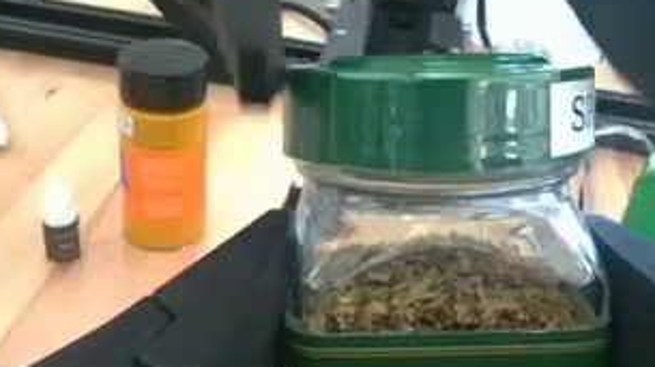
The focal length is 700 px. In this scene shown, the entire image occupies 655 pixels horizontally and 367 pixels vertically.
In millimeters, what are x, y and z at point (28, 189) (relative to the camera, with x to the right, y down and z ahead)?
(-179, 3, 438)

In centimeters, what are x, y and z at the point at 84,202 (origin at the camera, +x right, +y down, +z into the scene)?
(-14.4, 1.0, 43.4)

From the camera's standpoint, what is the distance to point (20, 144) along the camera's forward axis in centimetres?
47.6

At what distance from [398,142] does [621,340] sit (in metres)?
0.04

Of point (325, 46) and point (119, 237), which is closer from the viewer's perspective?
point (119, 237)

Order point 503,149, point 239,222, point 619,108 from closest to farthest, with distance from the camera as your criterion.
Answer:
point 503,149 < point 239,222 < point 619,108

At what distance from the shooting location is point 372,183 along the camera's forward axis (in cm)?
8.7

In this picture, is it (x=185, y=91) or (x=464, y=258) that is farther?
(x=185, y=91)

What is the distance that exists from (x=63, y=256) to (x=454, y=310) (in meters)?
0.34

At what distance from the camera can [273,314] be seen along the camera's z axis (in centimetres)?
9.0

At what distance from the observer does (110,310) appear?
36.5 cm

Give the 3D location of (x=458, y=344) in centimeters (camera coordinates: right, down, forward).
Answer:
(1.6, 1.9, 8.3)

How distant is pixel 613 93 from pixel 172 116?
1.363 feet

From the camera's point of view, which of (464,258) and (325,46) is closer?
(464,258)

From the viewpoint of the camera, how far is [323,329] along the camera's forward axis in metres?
0.09

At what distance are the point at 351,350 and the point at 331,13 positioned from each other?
653 millimetres

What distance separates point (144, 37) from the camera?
600mm

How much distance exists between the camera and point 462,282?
86 millimetres

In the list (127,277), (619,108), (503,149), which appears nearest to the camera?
(503,149)

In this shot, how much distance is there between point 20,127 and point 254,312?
1.510ft

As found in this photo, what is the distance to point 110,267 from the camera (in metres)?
0.39

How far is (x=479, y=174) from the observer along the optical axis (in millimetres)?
83

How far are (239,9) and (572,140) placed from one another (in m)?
0.05
